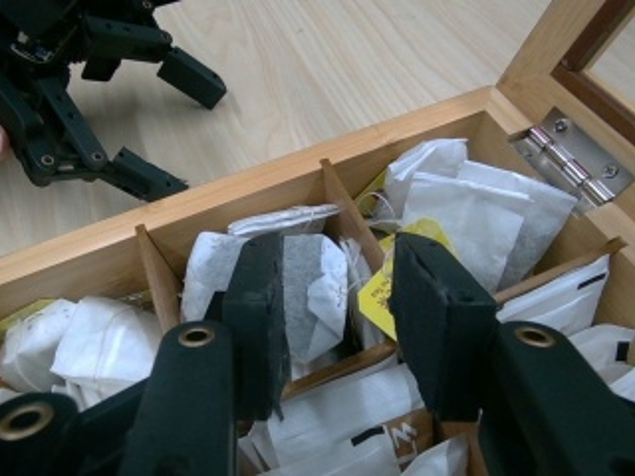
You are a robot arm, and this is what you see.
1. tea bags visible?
Yes.
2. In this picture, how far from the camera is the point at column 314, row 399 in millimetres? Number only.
123
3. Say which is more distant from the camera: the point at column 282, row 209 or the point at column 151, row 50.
point at column 151, row 50
